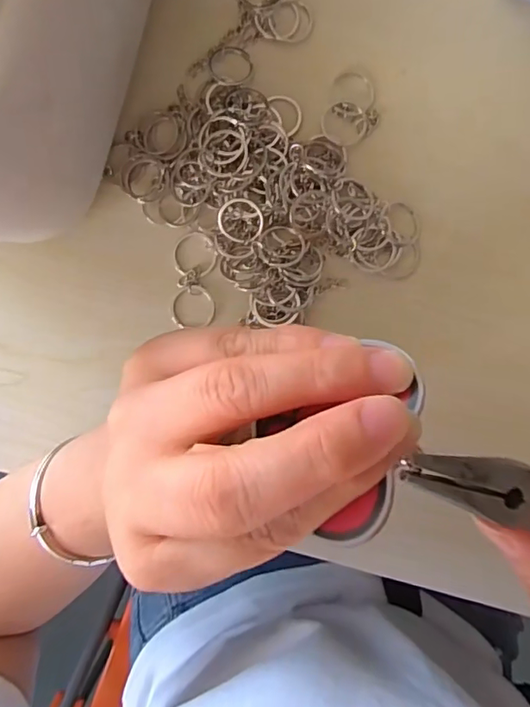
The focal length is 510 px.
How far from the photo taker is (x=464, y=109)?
0.261m

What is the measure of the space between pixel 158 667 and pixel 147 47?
458mm

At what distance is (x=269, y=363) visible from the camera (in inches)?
5.22

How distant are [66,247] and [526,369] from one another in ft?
0.834

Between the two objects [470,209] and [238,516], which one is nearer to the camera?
[238,516]

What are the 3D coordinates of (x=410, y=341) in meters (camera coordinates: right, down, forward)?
(0.076, -0.008, 0.272)

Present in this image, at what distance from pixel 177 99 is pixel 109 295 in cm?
11.5

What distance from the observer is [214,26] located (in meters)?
0.251

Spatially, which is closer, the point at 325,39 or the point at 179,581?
the point at 179,581

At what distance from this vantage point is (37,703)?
57.0 centimetres

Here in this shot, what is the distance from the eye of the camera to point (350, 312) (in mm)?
275

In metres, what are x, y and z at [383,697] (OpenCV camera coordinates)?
(0.054, 0.156, 0.265)

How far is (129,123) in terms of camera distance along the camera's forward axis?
259mm

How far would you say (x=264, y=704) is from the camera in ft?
0.832

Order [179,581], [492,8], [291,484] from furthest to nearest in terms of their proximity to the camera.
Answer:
[492,8]
[179,581]
[291,484]

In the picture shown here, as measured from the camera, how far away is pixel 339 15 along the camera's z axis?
0.829 ft

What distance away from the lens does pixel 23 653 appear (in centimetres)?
29.1

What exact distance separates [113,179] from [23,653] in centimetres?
25.6

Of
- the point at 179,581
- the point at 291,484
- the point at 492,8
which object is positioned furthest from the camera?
the point at 492,8

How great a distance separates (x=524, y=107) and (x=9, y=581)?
13.87 inches

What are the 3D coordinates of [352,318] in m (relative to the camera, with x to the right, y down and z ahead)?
(0.046, -0.021, 0.275)

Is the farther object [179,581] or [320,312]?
[320,312]

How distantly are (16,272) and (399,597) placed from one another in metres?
0.363
